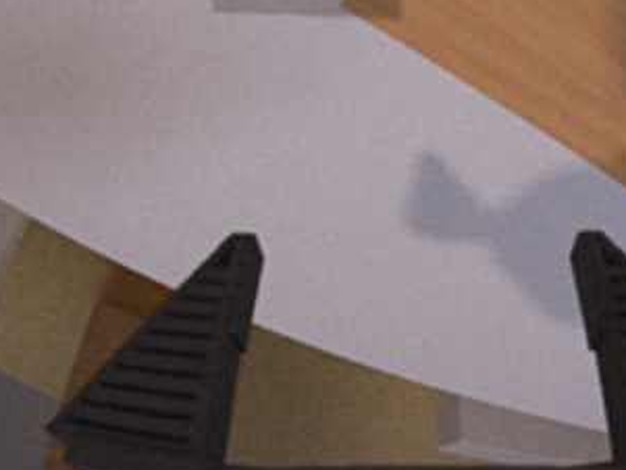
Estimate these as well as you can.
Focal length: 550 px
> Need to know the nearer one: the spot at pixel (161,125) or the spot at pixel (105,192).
the spot at pixel (161,125)
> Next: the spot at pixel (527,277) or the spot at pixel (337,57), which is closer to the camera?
the spot at pixel (337,57)
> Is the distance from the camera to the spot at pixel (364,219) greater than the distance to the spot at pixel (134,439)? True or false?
true
